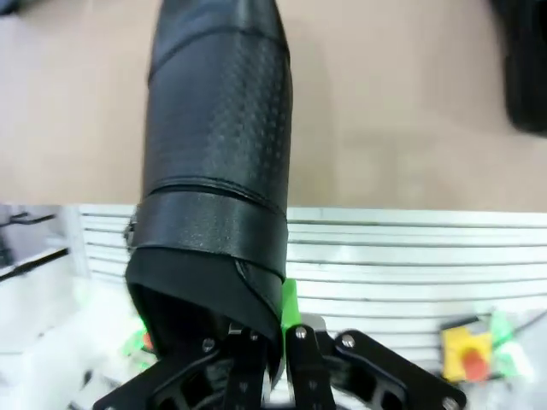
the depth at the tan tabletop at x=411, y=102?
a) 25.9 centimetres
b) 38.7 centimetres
a
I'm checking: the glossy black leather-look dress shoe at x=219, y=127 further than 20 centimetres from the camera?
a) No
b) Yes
a
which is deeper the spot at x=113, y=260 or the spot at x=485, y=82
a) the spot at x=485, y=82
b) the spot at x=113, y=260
b
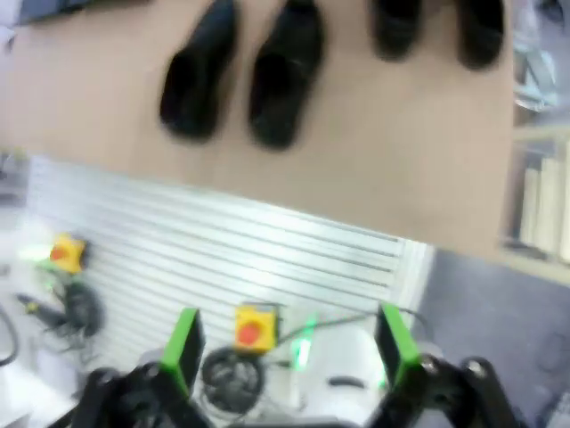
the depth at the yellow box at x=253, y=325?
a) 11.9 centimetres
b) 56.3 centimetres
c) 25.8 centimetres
b
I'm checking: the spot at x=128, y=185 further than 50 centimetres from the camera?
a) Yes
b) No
a
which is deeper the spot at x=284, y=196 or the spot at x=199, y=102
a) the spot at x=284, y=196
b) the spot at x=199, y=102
a
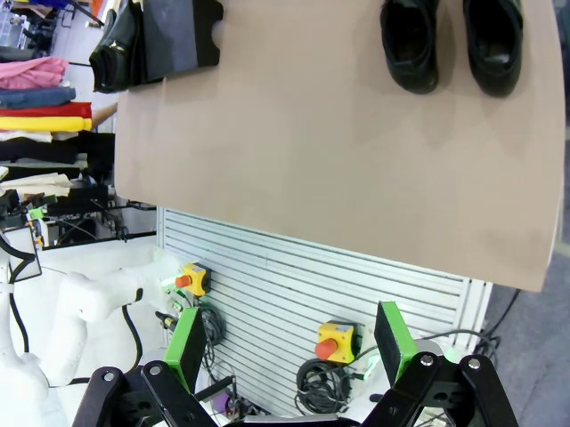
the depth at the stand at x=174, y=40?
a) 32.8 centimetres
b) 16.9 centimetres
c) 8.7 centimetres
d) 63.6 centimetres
d
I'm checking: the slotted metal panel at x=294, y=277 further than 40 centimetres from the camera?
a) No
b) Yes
b
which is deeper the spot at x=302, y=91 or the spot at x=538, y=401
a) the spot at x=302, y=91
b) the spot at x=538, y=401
b
